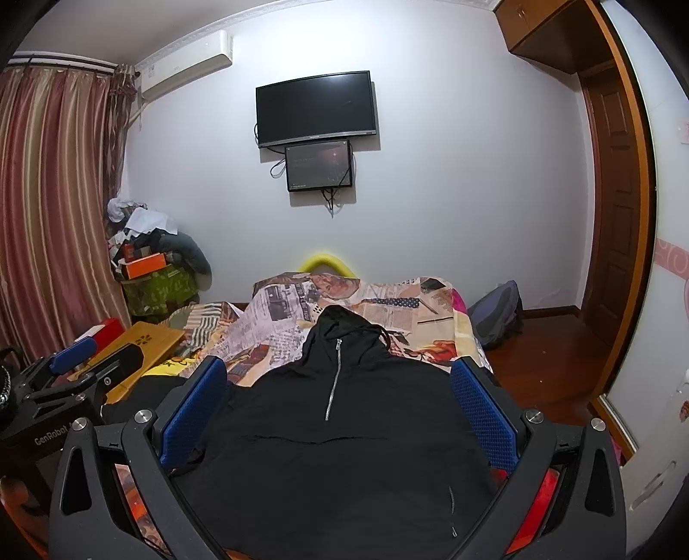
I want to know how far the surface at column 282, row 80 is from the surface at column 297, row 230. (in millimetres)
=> Estimated: 1049 mm.
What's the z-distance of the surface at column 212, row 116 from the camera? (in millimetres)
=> Roughly 1453 mm.
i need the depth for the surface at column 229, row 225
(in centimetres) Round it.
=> Maybe 172 cm.
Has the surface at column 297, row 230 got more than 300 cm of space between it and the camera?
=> No.
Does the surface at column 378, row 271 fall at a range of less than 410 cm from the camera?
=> Yes.
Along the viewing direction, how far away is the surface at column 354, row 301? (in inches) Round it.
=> I'd say 37 in.
